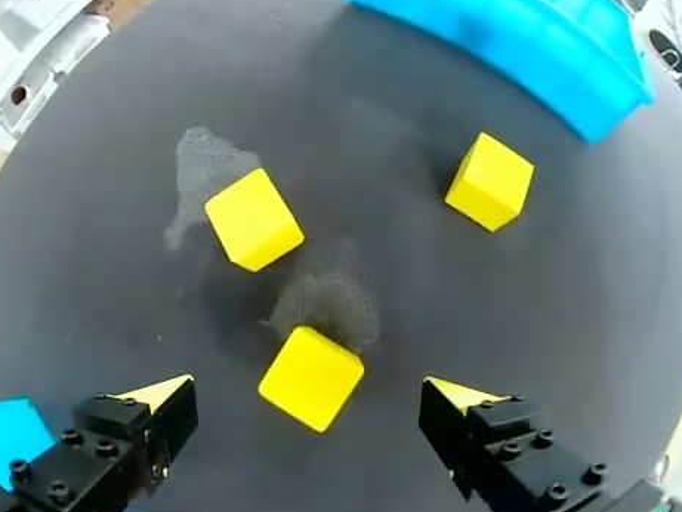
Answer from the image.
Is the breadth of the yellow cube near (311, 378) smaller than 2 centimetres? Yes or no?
No
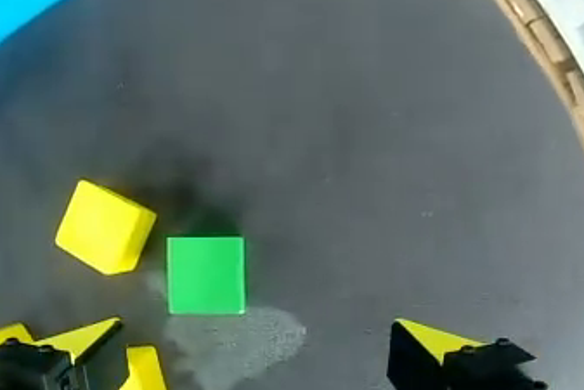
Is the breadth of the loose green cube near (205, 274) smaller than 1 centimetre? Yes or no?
No
